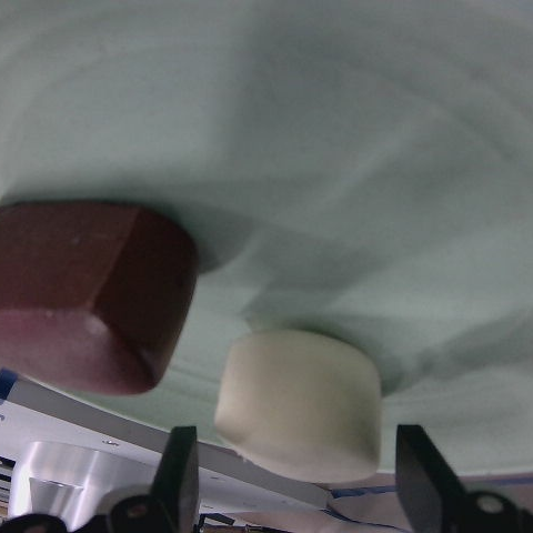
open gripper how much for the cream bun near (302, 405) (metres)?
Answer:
Roughly 0.048 meters
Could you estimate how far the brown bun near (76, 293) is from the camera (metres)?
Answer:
Roughly 0.102 meters
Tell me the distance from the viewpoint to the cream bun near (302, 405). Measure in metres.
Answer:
Roughly 0.140 meters
